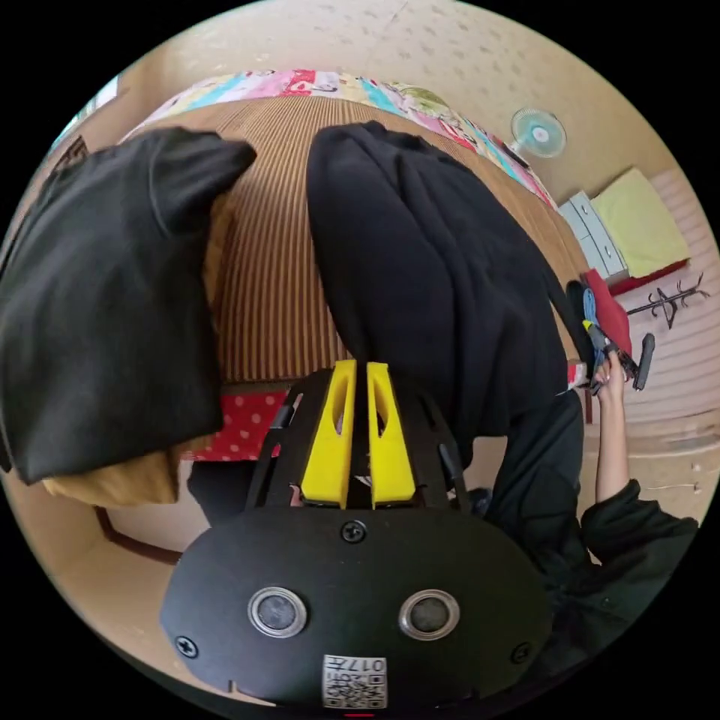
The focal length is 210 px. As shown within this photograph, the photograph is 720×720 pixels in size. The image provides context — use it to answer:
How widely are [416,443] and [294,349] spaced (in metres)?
0.160

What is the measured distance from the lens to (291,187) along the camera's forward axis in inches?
9.02

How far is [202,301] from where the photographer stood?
8.8cm

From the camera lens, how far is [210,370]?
0.312 ft

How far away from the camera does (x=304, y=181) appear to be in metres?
0.237

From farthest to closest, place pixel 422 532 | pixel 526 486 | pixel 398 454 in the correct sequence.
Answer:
pixel 526 486 → pixel 398 454 → pixel 422 532

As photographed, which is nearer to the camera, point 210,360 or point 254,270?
point 210,360

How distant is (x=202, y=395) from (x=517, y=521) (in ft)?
1.872

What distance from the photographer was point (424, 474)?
0.066 meters

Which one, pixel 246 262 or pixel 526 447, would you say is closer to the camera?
pixel 246 262

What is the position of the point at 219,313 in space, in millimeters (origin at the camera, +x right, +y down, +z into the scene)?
(-148, -55, 185)

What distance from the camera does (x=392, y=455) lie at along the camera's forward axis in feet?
0.239

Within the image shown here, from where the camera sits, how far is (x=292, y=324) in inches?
8.09

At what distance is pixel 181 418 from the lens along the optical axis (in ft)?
0.273

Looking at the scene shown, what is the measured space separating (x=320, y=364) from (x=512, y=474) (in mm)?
514

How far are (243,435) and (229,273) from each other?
0.174m

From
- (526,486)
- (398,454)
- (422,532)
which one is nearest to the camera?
(422,532)

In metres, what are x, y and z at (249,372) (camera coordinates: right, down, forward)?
(-0.109, 0.005, 0.187)

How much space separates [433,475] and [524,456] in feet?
1.744

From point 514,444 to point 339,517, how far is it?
0.603 m

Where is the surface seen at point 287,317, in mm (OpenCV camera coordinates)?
(-77, -50, 205)

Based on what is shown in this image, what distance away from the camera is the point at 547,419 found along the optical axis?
413 mm

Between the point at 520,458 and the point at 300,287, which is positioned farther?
the point at 520,458
